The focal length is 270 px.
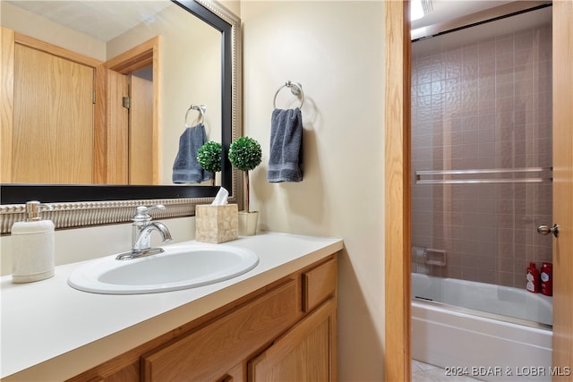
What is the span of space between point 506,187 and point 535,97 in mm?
651

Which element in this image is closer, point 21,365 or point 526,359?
point 21,365

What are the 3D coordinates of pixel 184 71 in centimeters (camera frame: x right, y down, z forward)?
(-43, -51, 115)

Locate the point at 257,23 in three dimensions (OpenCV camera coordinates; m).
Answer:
(-0.15, -0.85, 1.36)

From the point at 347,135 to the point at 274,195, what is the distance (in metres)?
0.44

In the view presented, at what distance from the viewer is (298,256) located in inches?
33.2

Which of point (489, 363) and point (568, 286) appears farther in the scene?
point (489, 363)

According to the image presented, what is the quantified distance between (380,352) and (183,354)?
2.75 ft

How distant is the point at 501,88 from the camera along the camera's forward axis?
1994 millimetres

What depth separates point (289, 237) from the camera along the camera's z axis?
1.16 meters

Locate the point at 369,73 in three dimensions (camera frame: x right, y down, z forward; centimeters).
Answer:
(33, -46, 106)

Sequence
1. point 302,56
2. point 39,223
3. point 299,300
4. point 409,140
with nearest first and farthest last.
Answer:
1. point 39,223
2. point 299,300
3. point 409,140
4. point 302,56

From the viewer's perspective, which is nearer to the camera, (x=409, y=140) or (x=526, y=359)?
(x=409, y=140)

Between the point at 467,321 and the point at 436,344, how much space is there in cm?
23

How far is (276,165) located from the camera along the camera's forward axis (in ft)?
3.89

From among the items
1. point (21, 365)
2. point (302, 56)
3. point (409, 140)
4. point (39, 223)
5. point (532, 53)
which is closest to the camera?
point (21, 365)

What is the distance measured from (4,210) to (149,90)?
0.58m

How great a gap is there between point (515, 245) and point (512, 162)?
0.61 metres

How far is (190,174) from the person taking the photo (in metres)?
1.16

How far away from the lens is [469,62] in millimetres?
2088

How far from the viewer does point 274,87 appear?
4.27 ft

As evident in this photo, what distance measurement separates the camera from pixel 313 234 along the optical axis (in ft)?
3.88

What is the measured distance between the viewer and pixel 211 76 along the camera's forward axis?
4.17 feet
